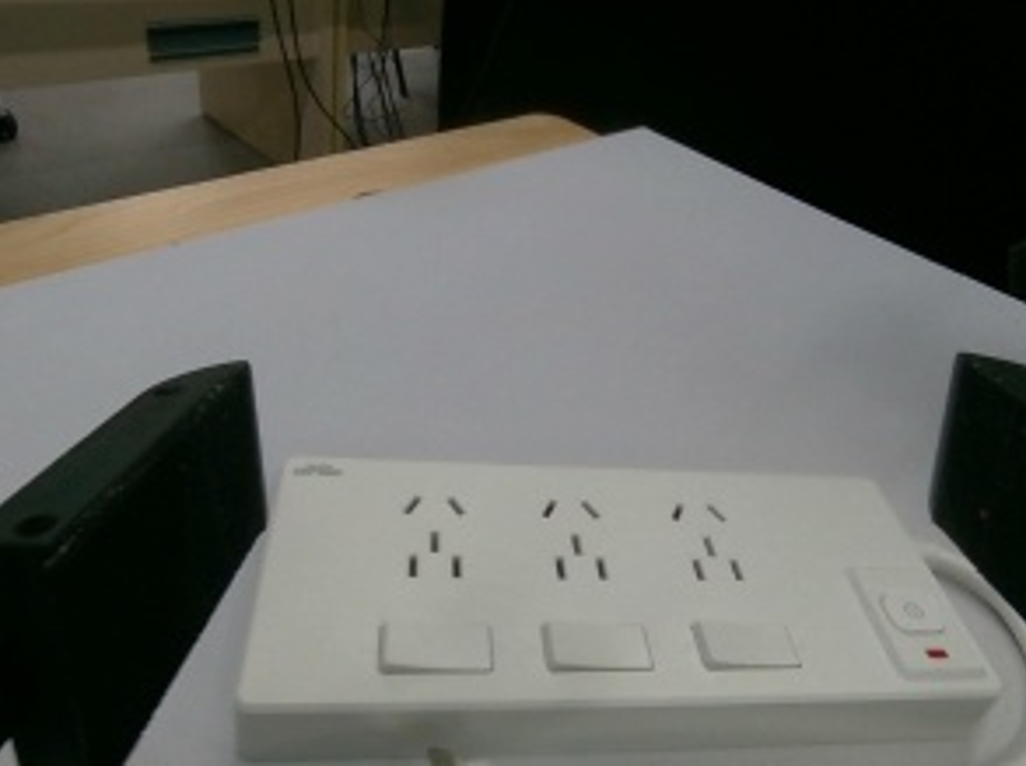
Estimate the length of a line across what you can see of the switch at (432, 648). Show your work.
True span ≈ 2.9 cm
Opposite edges: (379, 648), (491, 648)
Apparent span = 491 - 379 = 112 px
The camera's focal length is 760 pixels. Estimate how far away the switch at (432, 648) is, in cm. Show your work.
Depth = focal length * true span / apparent span = 760 * 2.9 / 112 = 19.7 cm
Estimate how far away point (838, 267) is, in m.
0.480
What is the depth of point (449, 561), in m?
0.223
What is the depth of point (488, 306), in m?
0.382
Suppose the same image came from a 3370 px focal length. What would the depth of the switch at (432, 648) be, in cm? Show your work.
Depth = focal length * true span / apparent span = 3370 * 2.9 / 112 = 87.3 cm
